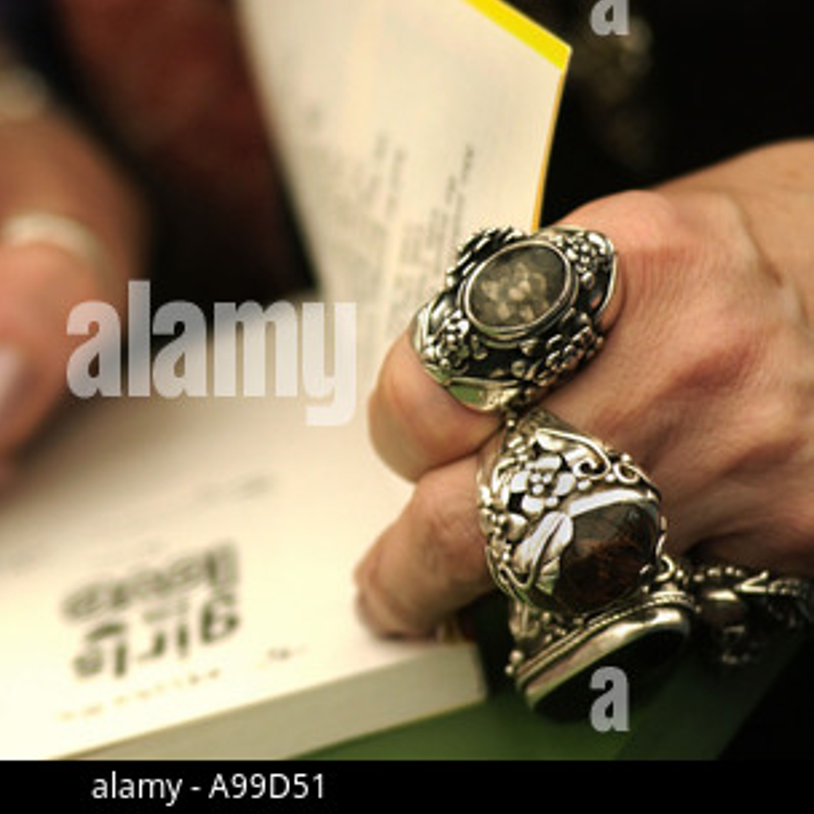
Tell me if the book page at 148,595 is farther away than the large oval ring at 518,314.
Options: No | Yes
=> Yes
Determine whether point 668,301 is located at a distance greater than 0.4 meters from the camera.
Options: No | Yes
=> No
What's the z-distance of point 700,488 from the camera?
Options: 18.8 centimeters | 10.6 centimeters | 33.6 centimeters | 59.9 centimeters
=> 33.6 centimeters
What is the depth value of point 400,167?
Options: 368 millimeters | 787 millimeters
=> 368 millimeters
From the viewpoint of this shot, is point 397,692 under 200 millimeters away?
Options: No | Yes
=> No
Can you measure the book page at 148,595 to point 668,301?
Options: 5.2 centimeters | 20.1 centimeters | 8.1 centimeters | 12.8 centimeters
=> 12.8 centimeters
